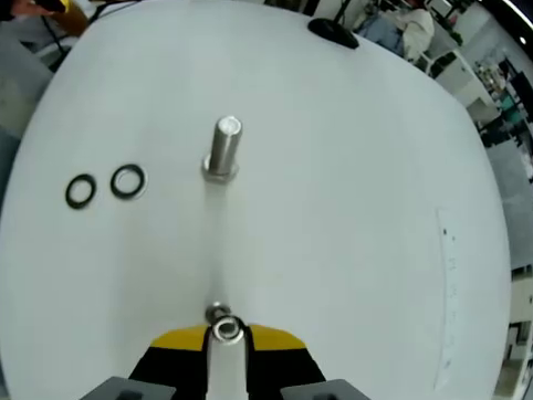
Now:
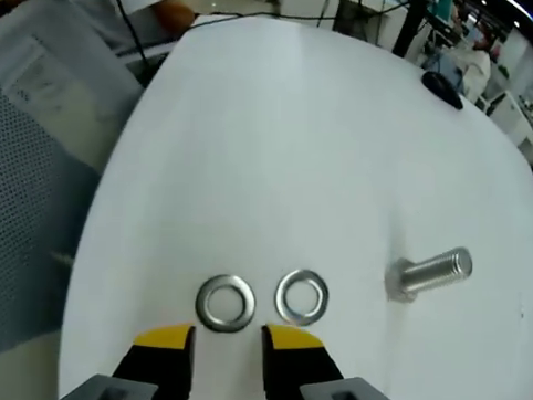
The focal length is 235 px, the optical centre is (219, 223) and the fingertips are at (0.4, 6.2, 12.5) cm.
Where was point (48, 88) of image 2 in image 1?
out of view
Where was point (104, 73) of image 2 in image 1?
[25, 68]
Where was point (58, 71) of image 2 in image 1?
out of view
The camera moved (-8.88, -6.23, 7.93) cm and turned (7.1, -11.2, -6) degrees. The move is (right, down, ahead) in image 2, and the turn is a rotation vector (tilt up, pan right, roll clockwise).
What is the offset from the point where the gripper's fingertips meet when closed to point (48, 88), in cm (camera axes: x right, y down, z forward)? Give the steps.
Same point in image 1: out of view, so can't triangulate
Depth by eye ≈ 13.6 cm
Right of the camera ≈ -14.7 cm
Down from the camera ≈ -11.5 cm
Offset = (right, down, depth) - fingertips = (-14.7, -11.5, 13.6) - (0.4, 6.2, 12.5) = (-15.1, -17.7, 1.1) cm
If I closed now, would that point be between the fingertips? no
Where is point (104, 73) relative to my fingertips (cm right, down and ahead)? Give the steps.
Same point in image 1: (25, 68)
Lens distortion: too large to triangulate
Depth by eye ≈ 18.2 cm
Right of the camera ≈ -11.7 cm
Down from the camera ≈ -15.2 cm
Offset = (right, down, depth) - fingertips = (-11.7, -15.2, 18.2) - (0.4, 6.2, 12.5) = (-12.1, -21.4, 5.7) cm
If I closed now, would that point be between the fingertips? no
